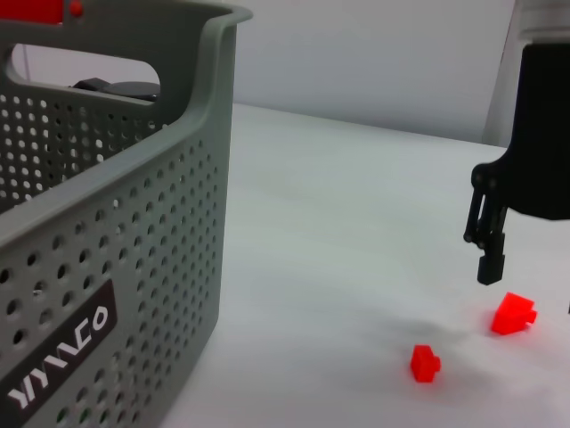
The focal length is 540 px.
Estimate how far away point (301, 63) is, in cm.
79.4
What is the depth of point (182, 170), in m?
0.231
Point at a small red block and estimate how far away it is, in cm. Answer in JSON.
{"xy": [426, 363], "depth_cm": 31.7}
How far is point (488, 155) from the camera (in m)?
0.699
